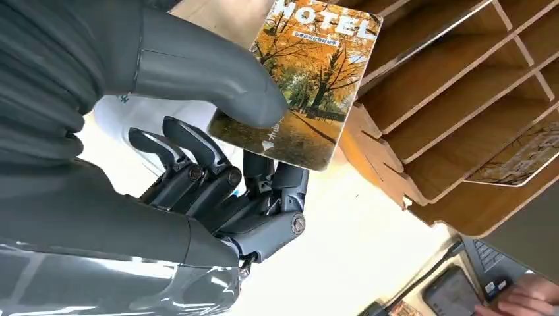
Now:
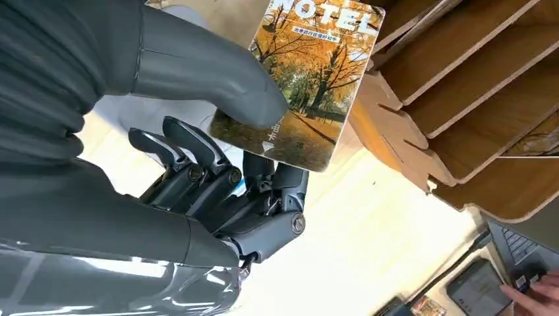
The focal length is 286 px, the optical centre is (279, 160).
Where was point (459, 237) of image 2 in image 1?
[435, 246]
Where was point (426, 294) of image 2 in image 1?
[403, 299]
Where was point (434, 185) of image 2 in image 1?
[410, 203]
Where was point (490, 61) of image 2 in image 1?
[459, 96]
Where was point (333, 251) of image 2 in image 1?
[318, 258]
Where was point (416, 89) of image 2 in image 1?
[395, 120]
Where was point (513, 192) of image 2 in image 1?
[475, 212]
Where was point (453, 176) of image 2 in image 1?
[424, 197]
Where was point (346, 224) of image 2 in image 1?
[330, 232]
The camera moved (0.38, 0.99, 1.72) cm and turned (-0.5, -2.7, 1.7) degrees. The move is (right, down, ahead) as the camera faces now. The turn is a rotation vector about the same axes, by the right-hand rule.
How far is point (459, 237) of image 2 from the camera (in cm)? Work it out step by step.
Match in image 1: (435, 246)
Lens distortion: small
Corrected for the turn = (435, 246) rotated by (0.5, 2.7, -1.7) degrees = (455, 241)
Disparity in x = 455 − 459 = -4 px, too small to triangulate
Estimated depth ≈ 38.2 cm
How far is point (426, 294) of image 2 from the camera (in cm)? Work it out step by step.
Match in image 1: (403, 299)
Lens distortion: small
Corrected for the turn = (403, 299) rotated by (0.5, 2.7, -1.7) degrees = (423, 295)
Disparity in x = 423 − 426 = -3 px, too small to triangulate
Estimated depth ≈ 40.7 cm
